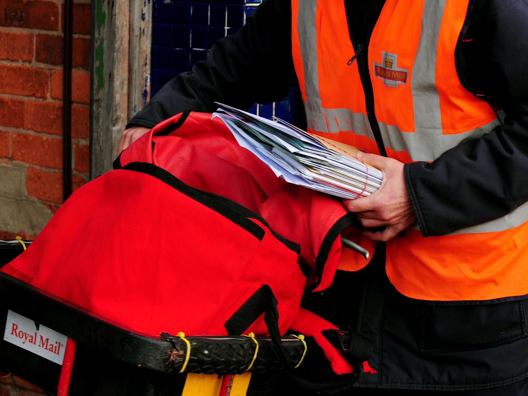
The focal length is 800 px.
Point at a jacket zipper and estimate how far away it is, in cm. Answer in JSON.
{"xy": [367, 91], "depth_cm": 135.9}
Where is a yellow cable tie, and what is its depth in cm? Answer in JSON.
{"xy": [188, 350], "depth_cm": 107.1}
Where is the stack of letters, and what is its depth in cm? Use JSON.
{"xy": [303, 155], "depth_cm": 121.8}
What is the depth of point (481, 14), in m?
1.216
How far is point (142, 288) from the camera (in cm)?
113.4
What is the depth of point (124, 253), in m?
1.152
